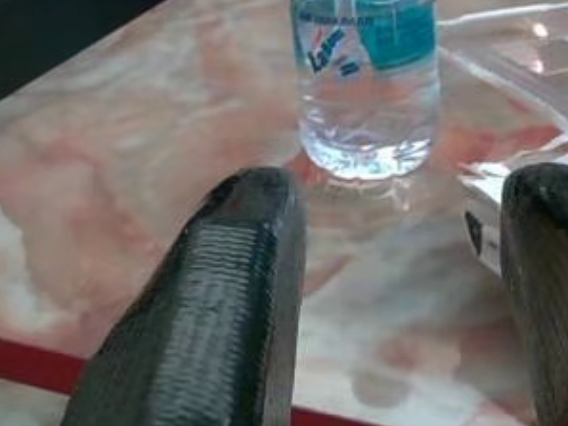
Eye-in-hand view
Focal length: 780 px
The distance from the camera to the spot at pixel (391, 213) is 27.0 centimeters.
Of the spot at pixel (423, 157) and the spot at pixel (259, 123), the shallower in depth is the spot at pixel (423, 157).
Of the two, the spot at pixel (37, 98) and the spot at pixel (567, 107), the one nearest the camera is the spot at pixel (567, 107).
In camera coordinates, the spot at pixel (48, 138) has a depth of 35.0 centimeters.
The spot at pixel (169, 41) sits 45.2 centimeters from the camera.
